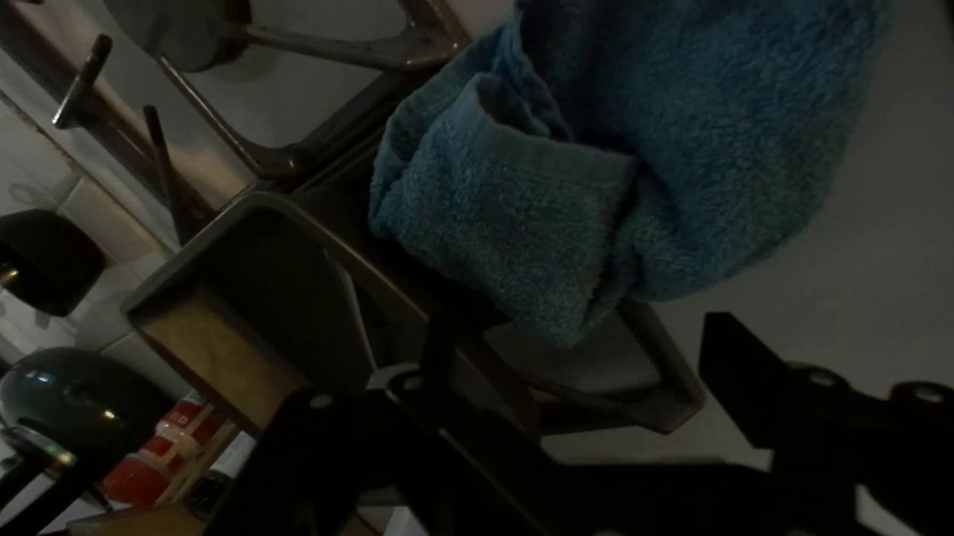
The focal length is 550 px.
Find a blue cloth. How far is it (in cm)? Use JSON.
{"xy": [514, 201], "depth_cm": 21.0}
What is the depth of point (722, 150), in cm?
18.4
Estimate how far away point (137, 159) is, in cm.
37.7
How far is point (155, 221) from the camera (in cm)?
41.3
